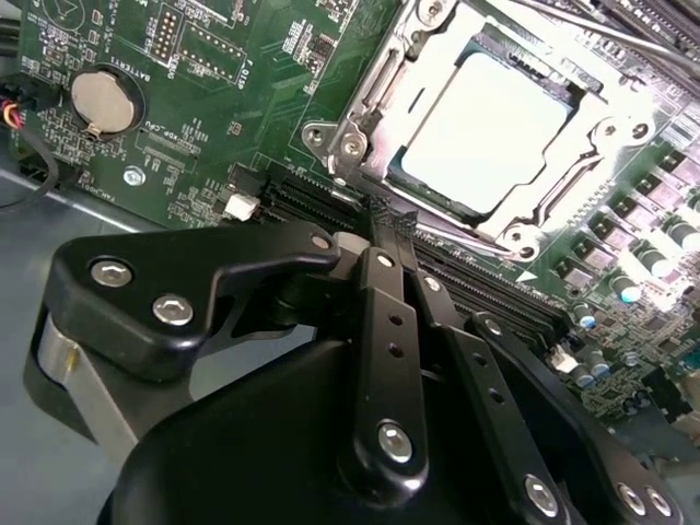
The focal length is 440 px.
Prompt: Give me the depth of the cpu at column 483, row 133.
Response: approximately 13.9cm

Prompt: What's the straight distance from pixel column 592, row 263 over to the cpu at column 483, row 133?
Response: approximately 7.1cm

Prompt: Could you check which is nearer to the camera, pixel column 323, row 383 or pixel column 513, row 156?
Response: pixel column 323, row 383

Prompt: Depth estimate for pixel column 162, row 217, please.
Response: approximately 17.0cm

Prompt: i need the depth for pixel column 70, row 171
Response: approximately 15.6cm

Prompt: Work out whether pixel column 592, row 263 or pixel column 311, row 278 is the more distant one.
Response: pixel column 592, row 263

